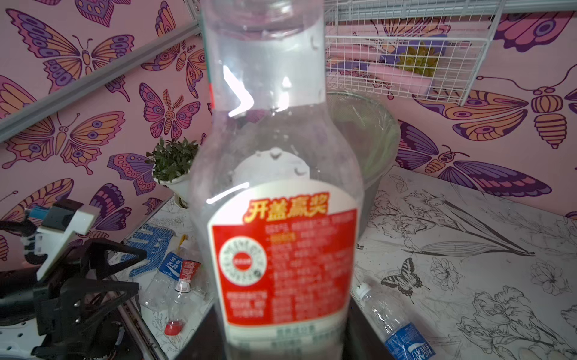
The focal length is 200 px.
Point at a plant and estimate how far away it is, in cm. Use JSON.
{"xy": [171, 158], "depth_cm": 58.6}
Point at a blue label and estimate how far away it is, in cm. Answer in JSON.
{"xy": [407, 345], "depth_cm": 33.6}
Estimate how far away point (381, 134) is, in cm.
37.6
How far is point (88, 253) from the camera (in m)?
0.31
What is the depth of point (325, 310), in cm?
5.9
